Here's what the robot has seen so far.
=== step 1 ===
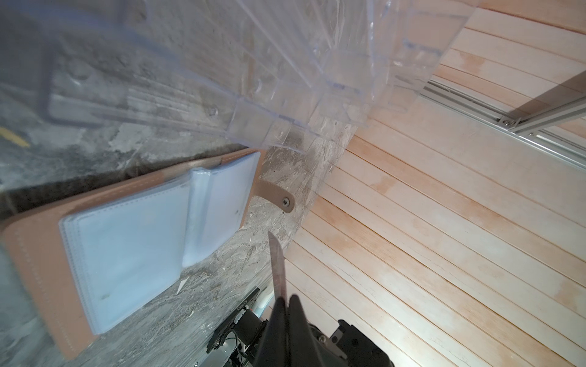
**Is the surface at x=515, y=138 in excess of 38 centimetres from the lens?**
Yep.

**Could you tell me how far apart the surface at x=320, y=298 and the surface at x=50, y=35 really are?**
The distance is about 88.4 centimetres.

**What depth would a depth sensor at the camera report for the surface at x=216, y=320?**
Somewhere near 41.2 centimetres.

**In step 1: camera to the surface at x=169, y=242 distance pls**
13.8 centimetres, roughly.

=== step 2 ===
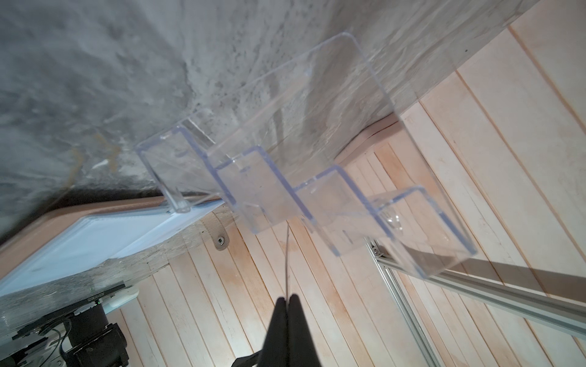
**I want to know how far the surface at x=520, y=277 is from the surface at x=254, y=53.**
It's about 55.8 centimetres.

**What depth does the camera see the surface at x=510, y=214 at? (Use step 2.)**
Roughly 33.2 centimetres from the viewpoint.

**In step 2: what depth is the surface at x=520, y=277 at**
Its depth is about 36.8 centimetres.

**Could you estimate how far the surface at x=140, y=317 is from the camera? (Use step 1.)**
Around 17.7 centimetres.

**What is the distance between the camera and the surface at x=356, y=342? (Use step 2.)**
The camera is 78.7 centimetres from the surface at x=356, y=342.

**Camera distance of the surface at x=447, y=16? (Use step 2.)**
The camera is 12.1 centimetres from the surface at x=447, y=16.

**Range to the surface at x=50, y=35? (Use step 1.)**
Close to 6.0 centimetres.

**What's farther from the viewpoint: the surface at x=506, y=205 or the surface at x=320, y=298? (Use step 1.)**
The surface at x=320, y=298 is the more distant one.

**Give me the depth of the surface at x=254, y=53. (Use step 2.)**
7.2 centimetres.

